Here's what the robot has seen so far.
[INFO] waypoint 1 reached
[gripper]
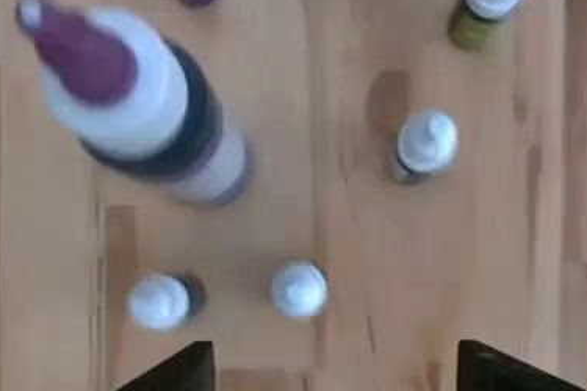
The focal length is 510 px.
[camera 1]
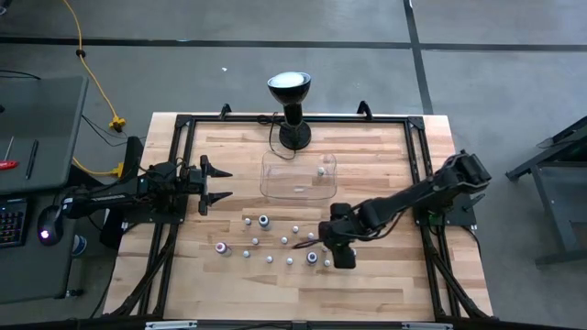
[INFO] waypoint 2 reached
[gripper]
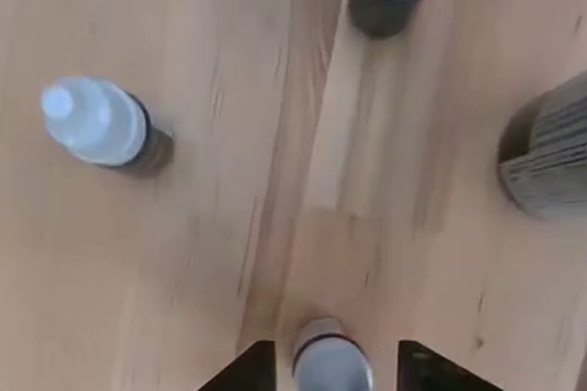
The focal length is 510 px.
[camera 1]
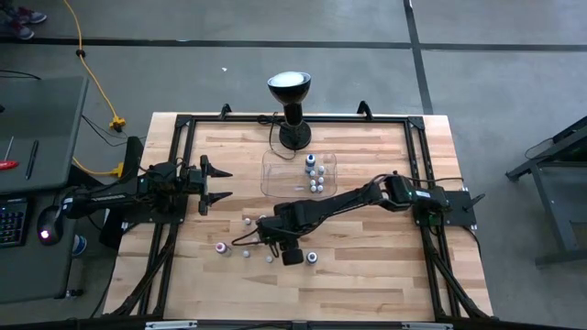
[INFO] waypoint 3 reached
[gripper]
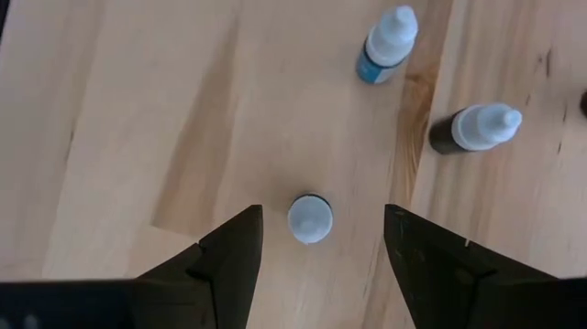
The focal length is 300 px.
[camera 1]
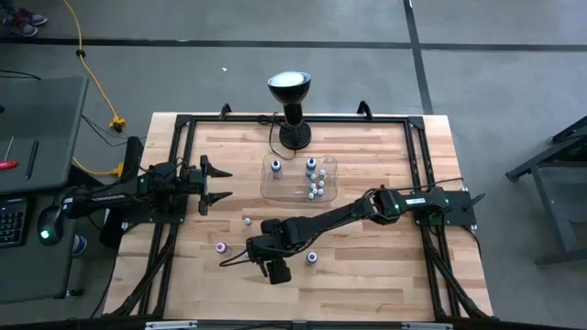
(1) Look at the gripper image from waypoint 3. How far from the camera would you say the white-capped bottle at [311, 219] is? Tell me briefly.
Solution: Depth: 11.3 cm.
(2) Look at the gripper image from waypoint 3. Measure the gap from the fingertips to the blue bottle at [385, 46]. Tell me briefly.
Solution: About 6.6 cm straight-line.
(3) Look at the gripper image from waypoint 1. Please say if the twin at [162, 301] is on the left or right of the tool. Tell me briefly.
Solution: Confirmed: left.
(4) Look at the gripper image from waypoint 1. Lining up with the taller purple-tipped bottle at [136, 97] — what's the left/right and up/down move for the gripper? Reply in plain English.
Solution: 4.2 cm to the left and 5.3 cm up in the end effector's frame.
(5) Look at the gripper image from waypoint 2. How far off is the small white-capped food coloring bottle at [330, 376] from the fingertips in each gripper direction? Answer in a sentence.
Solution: It needs 0.3 cm to the left, 0.2 cm down and 0.4 cm back.
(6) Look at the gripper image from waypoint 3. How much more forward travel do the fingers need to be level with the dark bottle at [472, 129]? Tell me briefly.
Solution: Close to 1.1 cm.
